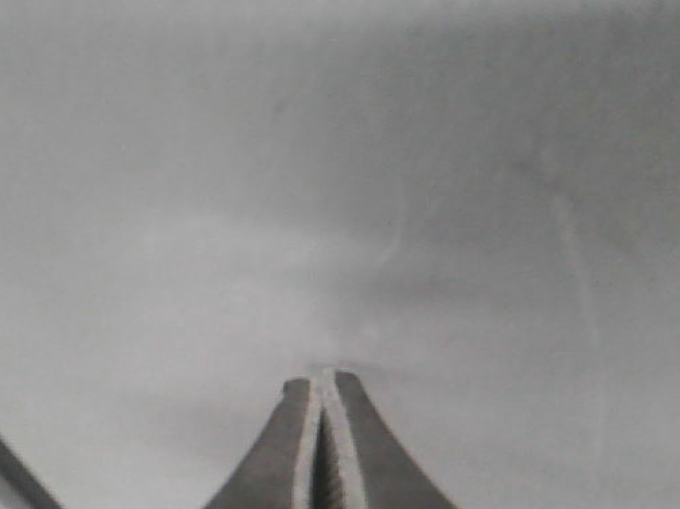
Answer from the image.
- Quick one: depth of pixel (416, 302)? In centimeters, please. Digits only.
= 10.9
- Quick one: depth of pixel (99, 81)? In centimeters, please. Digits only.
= 9.6
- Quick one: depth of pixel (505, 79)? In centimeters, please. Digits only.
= 8.3
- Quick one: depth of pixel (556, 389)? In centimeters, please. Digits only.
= 11.4
